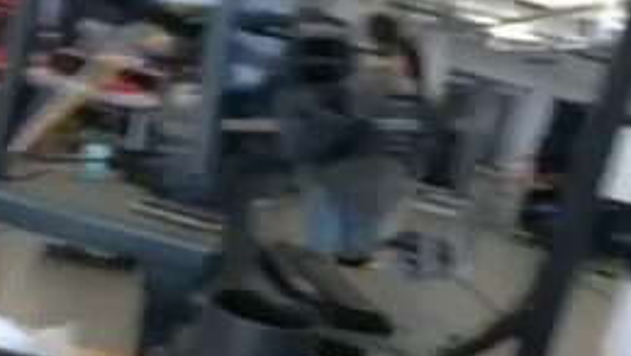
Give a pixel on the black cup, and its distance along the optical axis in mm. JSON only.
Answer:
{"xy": [242, 330], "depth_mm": 457}

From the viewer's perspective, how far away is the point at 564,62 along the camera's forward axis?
4.603m

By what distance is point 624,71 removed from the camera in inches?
34.80

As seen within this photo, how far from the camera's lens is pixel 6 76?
1.317m

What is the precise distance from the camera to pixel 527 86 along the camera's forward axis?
15.182ft
